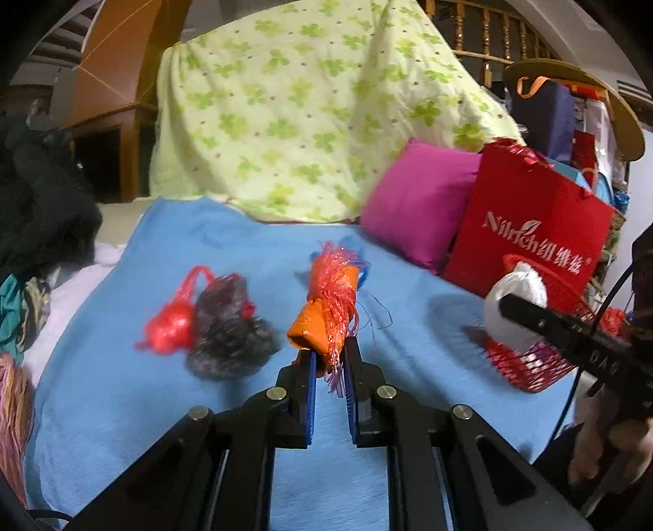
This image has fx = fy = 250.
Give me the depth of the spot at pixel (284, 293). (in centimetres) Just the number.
43.4
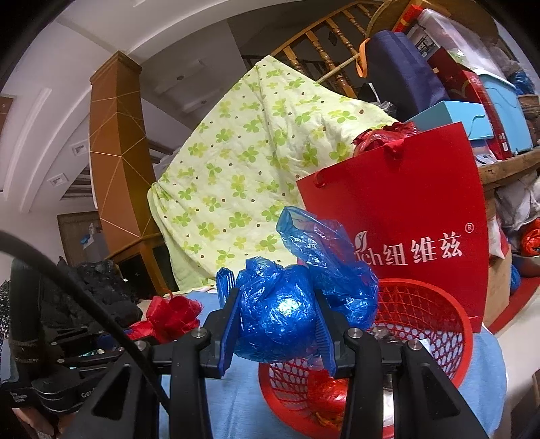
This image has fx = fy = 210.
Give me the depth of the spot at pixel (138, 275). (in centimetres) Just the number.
113.1
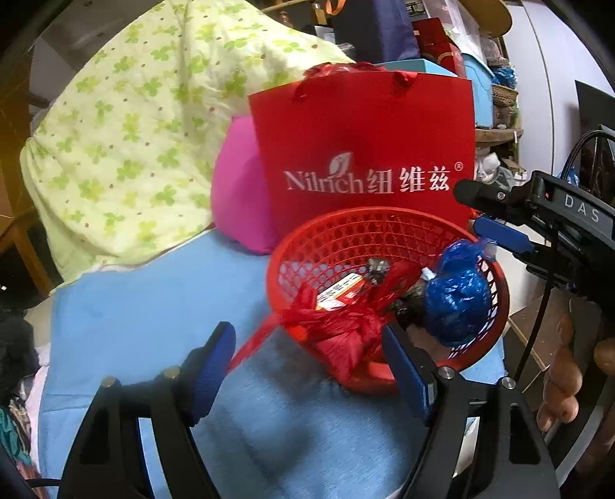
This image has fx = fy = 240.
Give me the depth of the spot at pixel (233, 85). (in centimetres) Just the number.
57.7
